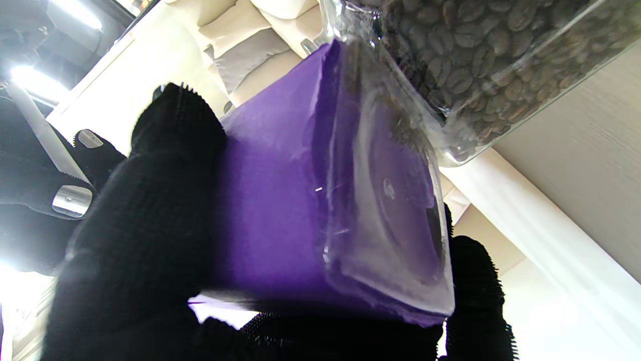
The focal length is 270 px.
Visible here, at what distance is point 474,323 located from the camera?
0.346 feet

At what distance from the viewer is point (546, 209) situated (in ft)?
1.12

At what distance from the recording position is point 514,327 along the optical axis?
31.1cm

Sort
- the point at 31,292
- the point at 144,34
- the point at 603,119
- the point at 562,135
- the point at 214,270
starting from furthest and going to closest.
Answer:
the point at 144,34, the point at 31,292, the point at 562,135, the point at 603,119, the point at 214,270

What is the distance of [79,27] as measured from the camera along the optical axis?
3.01 metres

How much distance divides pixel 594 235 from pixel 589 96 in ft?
0.66

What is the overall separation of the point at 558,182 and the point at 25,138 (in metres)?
0.46

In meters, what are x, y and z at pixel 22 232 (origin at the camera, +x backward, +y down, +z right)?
(-0.150, 0.023, -0.162)

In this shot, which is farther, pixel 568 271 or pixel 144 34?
pixel 144 34

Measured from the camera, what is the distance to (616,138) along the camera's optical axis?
0.20 meters

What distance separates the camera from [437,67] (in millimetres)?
105

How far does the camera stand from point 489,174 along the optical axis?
1.245 ft

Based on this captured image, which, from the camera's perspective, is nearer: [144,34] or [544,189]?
[544,189]

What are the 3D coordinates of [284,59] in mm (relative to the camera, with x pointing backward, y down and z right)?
(-672, -325, -70)

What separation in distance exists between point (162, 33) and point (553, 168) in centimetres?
106.9

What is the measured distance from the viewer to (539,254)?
0.33m

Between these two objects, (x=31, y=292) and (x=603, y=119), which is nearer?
(x=603, y=119)

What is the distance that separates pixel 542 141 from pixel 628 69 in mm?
137

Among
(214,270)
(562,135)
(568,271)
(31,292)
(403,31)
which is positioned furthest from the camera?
(31,292)

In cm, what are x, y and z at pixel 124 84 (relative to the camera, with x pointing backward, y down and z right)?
(-89.0, -35.2, -61.7)

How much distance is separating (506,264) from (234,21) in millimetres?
950

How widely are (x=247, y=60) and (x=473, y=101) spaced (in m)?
0.73

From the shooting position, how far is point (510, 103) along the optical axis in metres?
0.12
